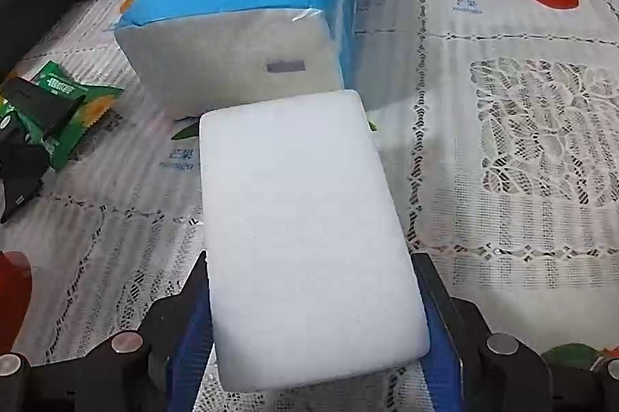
### What does the white sponge block at pixel x=315, y=295 measure across? Give it in inches.
around 2 inches

### please estimate depth for the green packet at pixel x=98, y=98
Give it in inches.
around 8 inches

